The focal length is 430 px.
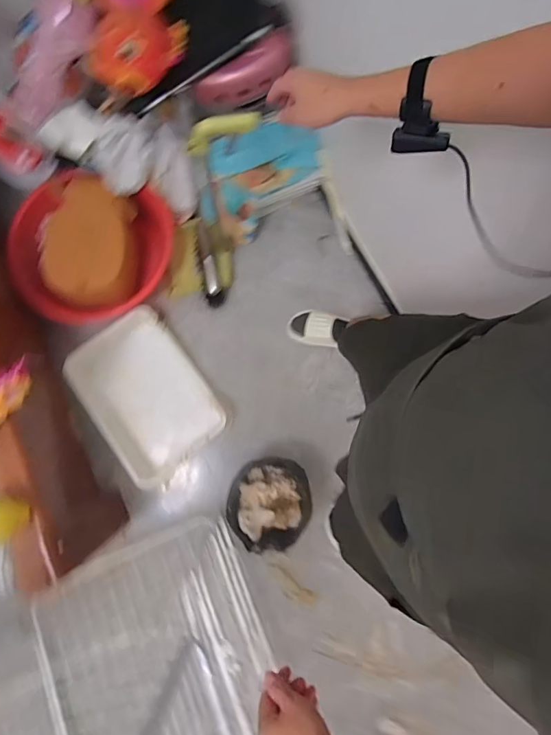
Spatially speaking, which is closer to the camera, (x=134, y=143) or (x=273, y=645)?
(x=134, y=143)

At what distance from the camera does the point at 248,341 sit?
5.016 feet

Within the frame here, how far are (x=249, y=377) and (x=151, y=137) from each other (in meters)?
0.88

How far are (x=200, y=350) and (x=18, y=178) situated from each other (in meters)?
0.96

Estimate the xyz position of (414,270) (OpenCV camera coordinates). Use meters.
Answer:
(0.381, -0.277, 1.150)

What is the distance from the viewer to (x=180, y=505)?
1472 mm

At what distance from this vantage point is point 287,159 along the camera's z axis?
1.34 metres

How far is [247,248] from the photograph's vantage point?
1526 millimetres

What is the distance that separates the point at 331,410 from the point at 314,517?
0.35 m

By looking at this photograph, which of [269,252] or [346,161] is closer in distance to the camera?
[346,161]

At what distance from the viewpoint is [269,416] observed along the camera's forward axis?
1.55 metres

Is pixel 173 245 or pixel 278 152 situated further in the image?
pixel 173 245

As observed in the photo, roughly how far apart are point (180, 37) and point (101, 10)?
26.2cm

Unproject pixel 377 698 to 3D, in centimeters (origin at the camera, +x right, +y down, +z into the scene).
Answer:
(30.3, 97.5, 148.7)

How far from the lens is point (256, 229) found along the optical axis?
4.895ft

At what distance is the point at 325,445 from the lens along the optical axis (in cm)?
156.2

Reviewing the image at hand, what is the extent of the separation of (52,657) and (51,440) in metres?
0.57

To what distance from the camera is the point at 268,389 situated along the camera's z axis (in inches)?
61.01

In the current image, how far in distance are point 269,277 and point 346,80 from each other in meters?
1.06

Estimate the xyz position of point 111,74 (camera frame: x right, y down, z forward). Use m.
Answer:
(-0.440, -0.787, 1.010)

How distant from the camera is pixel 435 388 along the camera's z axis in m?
0.40
